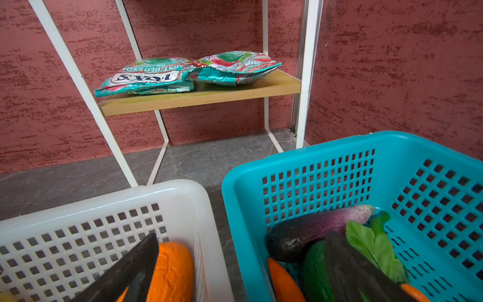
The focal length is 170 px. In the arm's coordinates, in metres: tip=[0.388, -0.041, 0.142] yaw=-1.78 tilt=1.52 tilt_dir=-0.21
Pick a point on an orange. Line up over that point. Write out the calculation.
Orange: at (172, 269)
Going straight down, the gripper lands at: (240, 269)
Offset right in the picture ≈ -0.062 m
Offset up in the picture ≈ 0.024 m
Picture right, in the arm's axes = (cos(yaw), sin(yaw)) = (cos(-1.78), sin(-1.78)) = (-0.208, -0.978)
Picture up, in the arm's axes = (-sin(yaw), cos(yaw)) = (0.978, -0.208)
Move = offset right × picture right + offset up × picture up = -0.062 × (-0.208, -0.978) + 0.024 × (0.978, -0.208) = (0.036, 0.056) m
Goal = tip + move = (0.388, -0.041) + (0.036, 0.056) = (0.424, 0.015) m
Distance to move = √(0.036² + 0.056²) = 0.067 m
Lined up before the move (within 0.02 m)? 0.067 ≥ 0.02, so no
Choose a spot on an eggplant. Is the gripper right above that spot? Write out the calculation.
Eggplant: at (313, 229)
Going straight down, the gripper lands at: (240, 269)
Offset right in the picture ≈ 0.082 m
Offset up in the picture ≈ 0.067 m
Picture right, in the arm's axes = (cos(yaw), sin(yaw)) = (cos(-1.78), sin(-1.78)) = (-0.208, -0.978)
Picture up, in the arm's axes = (-sin(yaw), cos(yaw)) = (0.978, -0.208)
Move = offset right × picture right + offset up × picture up = 0.082 × (-0.208, -0.978) + 0.067 × (0.978, -0.208) = (0.048, -0.094) m
Goal = tip + move = (0.388, -0.041) + (0.048, -0.094) = (0.436, -0.135) m
Distance to move = √(0.048² + (-0.094)²) = 0.106 m
Lined up (within 0.02 m)? 0.106 ≥ 0.02, so no
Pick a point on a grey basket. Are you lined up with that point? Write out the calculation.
Grey basket: at (104, 201)
Going straight down, the gripper lands at: (240, 269)
Offset right in the picture ≈ -0.131 m
Offset up in the picture ≈ 0.064 m
Picture right, in the arm's axes = (cos(yaw), sin(yaw)) = (cos(-1.78), sin(-1.78)) = (-0.208, -0.978)
Picture up, in the arm's axes = (-sin(yaw), cos(yaw)) = (0.978, -0.208)
Move = offset right × picture right + offset up × picture up = -0.131 × (-0.208, -0.978) + 0.064 × (0.978, -0.208) = (0.090, 0.115) m
Goal = tip + move = (0.388, -0.041) + (0.090, 0.115) = (0.478, 0.074) m
Distance to move = √(0.090² + 0.115²) = 0.146 m
Lined up (within 0.02 m)? 0.146 ≥ 0.02, so no
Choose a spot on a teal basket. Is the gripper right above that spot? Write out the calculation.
Teal basket: at (313, 156)
Going straight down, the gripper lands at: (240, 269)
Offset right in the picture ≈ 0.094 m
Offset up in the picture ≈ 0.118 m
Picture right, in the arm's axes = (cos(yaw), sin(yaw)) = (cos(-1.78), sin(-1.78)) = (-0.208, -0.978)
Picture up, in the arm's axes = (-sin(yaw), cos(yaw)) = (0.978, -0.208)
Move = offset right × picture right + offset up × picture up = 0.094 × (-0.208, -0.978) + 0.118 × (0.978, -0.208) = (0.096, -0.116) m
Goal = tip + move = (0.388, -0.041) + (0.096, -0.116) = (0.484, -0.157) m
Distance to move = √(0.096² + (-0.116)²) = 0.151 m
Lined up (within 0.02 m)? 0.151 ≥ 0.02, so no
